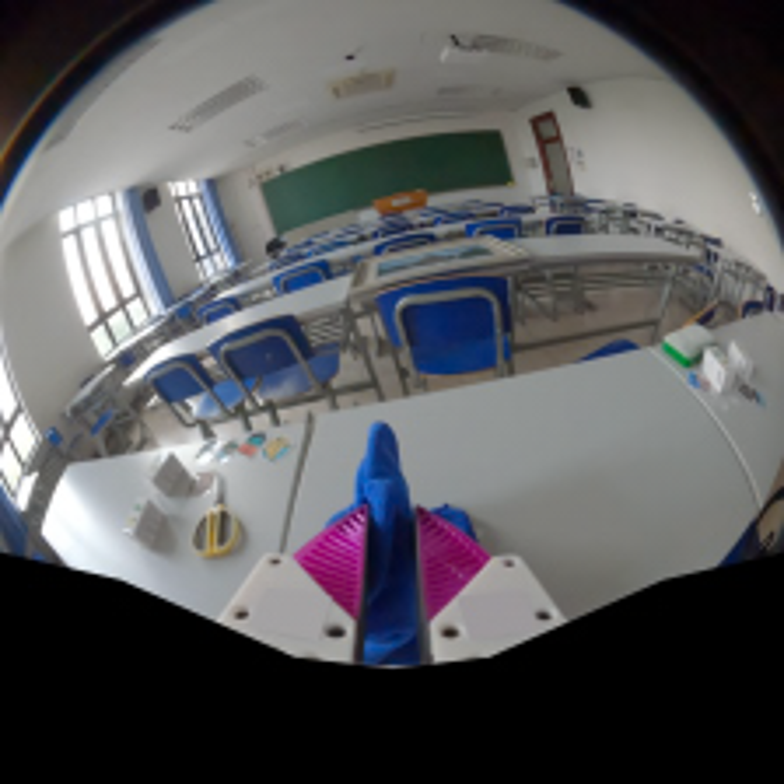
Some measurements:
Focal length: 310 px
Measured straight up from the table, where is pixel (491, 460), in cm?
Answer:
0.0cm
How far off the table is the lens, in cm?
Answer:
28.1cm
